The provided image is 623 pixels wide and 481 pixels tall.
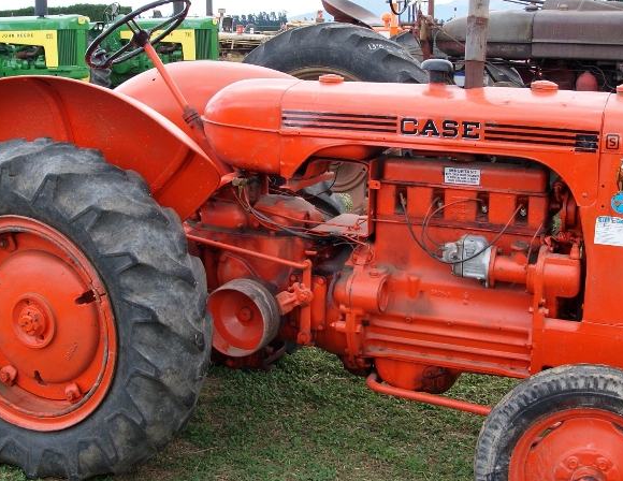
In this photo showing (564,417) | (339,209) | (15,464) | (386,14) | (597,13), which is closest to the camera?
(564,417)

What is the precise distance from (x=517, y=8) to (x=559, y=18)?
20.3 inches

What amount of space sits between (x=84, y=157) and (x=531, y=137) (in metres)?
1.50

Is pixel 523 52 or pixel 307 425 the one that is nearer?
pixel 307 425

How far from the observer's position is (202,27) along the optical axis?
43.0 feet

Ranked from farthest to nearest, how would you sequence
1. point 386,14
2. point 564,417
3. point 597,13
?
point 386,14 > point 597,13 > point 564,417

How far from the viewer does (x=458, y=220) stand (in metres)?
2.89

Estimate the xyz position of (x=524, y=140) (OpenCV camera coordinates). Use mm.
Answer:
(680, -320, 2646)

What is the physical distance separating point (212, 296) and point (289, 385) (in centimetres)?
75

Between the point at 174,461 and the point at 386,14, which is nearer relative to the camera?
the point at 174,461

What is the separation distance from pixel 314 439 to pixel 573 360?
109 centimetres

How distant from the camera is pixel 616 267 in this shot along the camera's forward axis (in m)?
2.58

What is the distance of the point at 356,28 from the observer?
5918mm

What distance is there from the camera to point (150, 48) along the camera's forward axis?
3191 mm

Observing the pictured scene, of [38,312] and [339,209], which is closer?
[38,312]

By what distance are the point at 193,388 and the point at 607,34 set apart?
4.53 m

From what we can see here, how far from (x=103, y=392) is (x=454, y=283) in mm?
1254

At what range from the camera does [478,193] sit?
285 cm

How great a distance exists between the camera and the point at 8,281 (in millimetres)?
3007

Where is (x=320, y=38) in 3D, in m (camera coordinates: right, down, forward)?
(0.06, -1.41, 5.82)

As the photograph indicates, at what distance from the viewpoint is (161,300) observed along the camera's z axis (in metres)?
2.71

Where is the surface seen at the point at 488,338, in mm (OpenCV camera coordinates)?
(610, 339, 2878)

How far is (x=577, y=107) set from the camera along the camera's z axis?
2.61 m
